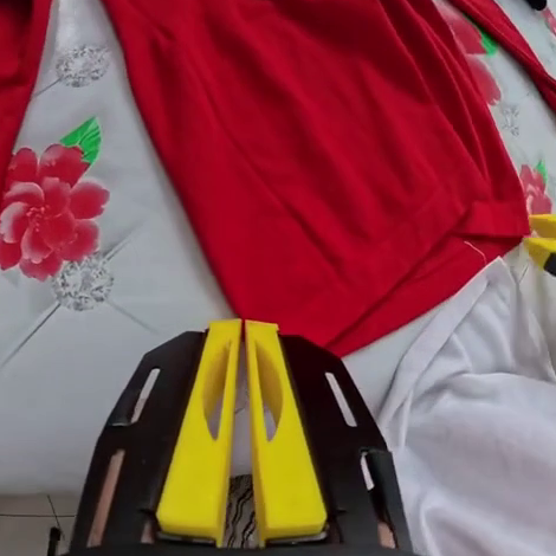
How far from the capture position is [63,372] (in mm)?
140

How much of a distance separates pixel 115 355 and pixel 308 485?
0.406ft

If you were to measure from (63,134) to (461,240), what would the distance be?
0.260 m

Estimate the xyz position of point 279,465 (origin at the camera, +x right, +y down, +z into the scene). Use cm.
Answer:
(0.1, 4.2, 6.7)

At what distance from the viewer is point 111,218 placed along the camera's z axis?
157 millimetres

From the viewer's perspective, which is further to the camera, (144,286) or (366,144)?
(366,144)

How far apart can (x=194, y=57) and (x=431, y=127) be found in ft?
0.531

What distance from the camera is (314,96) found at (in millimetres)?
190

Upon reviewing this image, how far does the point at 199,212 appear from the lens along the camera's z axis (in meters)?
0.167

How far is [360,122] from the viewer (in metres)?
0.198

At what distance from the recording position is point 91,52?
0.157m

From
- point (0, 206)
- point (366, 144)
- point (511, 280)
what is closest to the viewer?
point (0, 206)

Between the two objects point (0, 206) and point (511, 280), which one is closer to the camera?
point (0, 206)

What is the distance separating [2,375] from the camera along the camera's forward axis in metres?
0.128

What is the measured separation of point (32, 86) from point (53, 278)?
11.5 cm

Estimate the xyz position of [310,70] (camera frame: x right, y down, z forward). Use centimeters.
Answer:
(2.2, -13.1, 19.0)

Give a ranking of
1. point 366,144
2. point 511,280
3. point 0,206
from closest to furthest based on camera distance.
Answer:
1. point 0,206
2. point 366,144
3. point 511,280

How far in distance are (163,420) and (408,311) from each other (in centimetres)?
17.2

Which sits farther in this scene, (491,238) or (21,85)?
(491,238)

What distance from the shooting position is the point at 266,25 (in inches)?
7.21

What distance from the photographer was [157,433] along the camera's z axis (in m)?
0.070

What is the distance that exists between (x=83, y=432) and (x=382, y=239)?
0.203 meters

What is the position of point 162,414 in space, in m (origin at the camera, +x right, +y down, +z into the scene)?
(-0.029, 0.034, 0.076)
